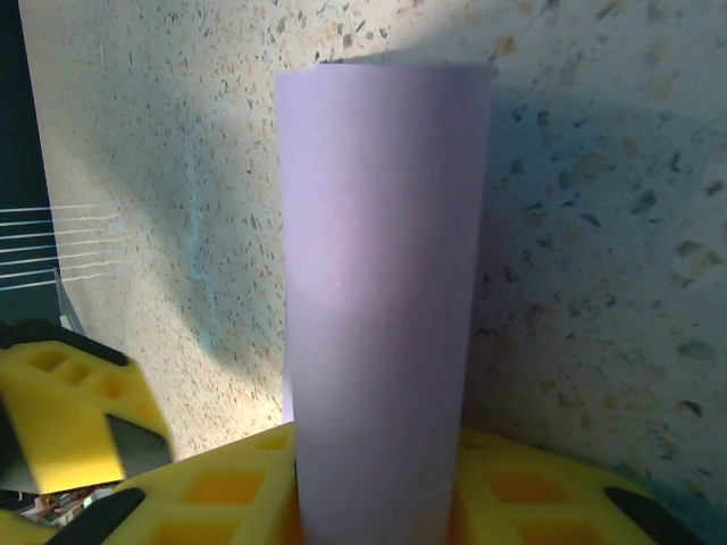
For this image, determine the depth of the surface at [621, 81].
5.9 cm
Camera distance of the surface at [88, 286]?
43.6 cm
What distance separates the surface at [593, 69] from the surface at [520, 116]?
1.2 cm
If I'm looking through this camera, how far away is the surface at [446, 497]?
6.4 cm
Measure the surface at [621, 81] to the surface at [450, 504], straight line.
6.5 cm
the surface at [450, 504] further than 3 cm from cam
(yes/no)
yes
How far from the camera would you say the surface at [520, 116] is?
7.1 cm
